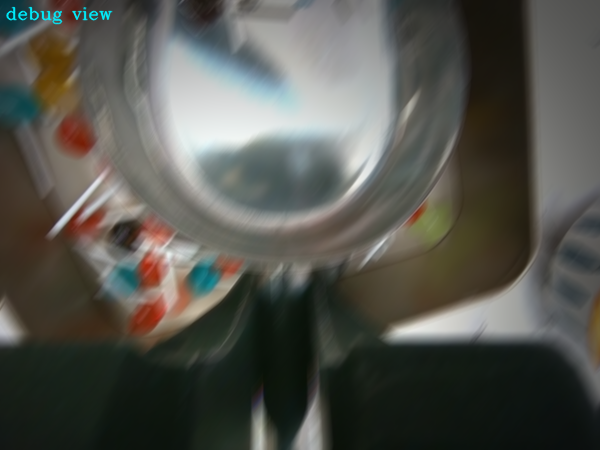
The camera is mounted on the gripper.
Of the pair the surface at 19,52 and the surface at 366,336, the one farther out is the surface at 19,52.
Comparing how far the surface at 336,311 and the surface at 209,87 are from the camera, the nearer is the surface at 336,311.
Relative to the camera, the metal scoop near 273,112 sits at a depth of 13.4 cm.
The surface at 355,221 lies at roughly 12.6 cm from the camera.
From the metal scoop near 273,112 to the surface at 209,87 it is 2.6 cm.
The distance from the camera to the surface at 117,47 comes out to 11.8 cm.
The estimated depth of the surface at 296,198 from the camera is 13.1 cm.
